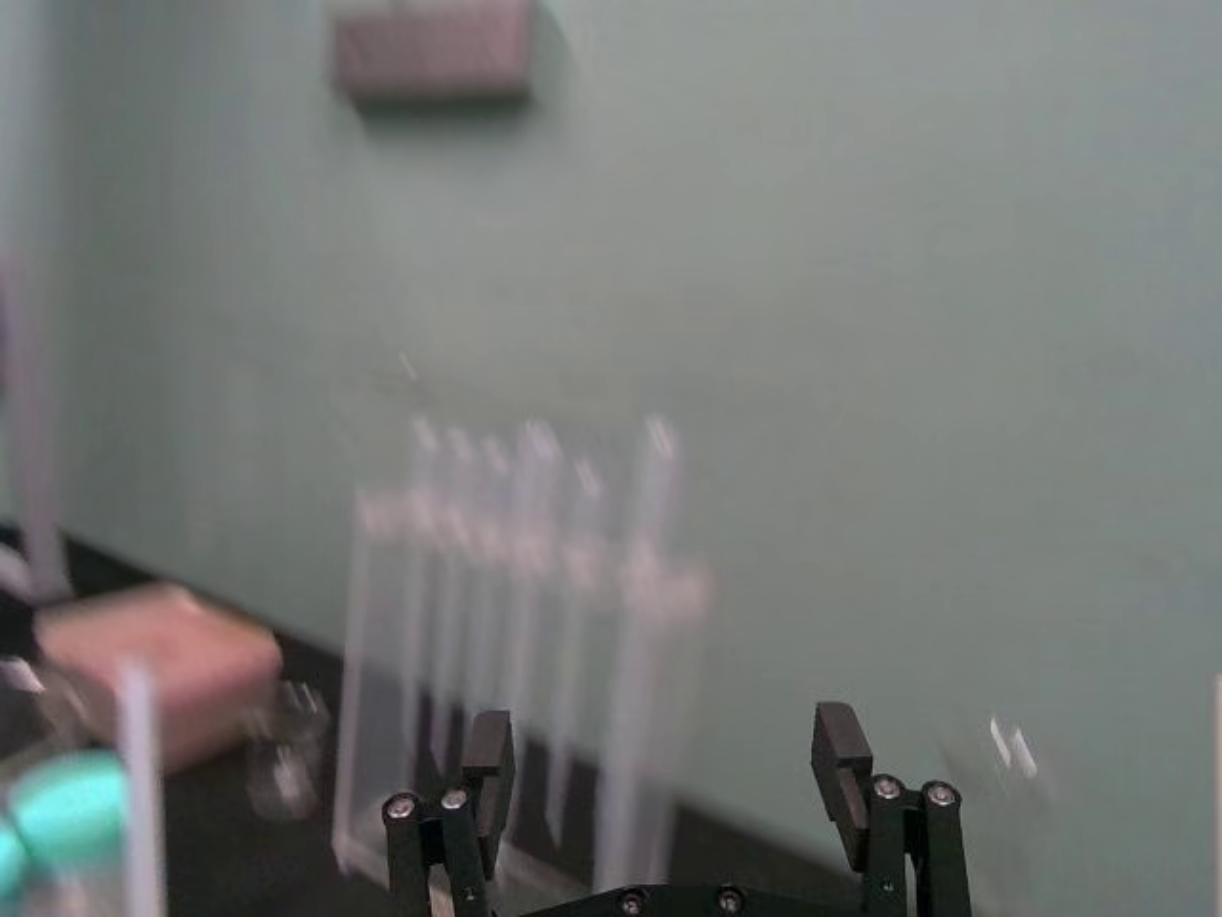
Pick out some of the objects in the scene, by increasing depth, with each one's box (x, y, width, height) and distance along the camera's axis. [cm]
1. white plastic strip: [120, 663, 46, 254], 16.7 cm
2. teal round object: [10, 751, 118, 120], 21.2 cm
3. clear test tube: [594, 416, 88, 474], 29.4 cm
4. clear test tube: [399, 418, 42, 367], 34.3 cm
5. small glass beaker: [246, 682, 84, 139], 39.8 cm
6. pink box: [36, 583, 247, 187], 44.0 cm
7. pink box: [332, 0, 199, 103], 74.4 cm

